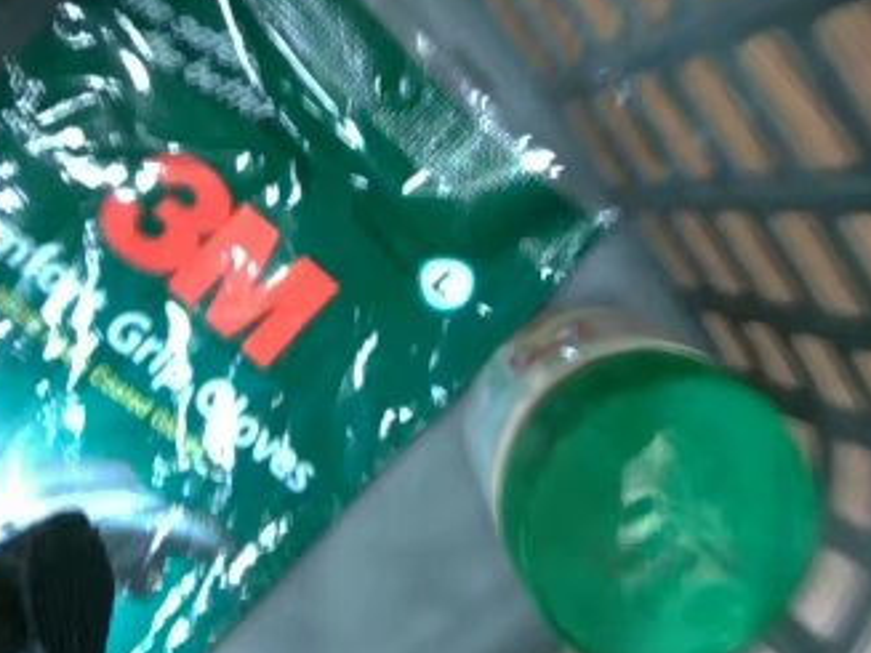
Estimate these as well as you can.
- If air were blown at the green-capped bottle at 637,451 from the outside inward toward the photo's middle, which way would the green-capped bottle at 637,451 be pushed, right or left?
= left
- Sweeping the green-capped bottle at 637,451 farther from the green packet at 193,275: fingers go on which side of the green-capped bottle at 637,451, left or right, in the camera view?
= left
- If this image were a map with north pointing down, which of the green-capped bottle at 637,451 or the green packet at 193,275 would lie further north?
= the green-capped bottle
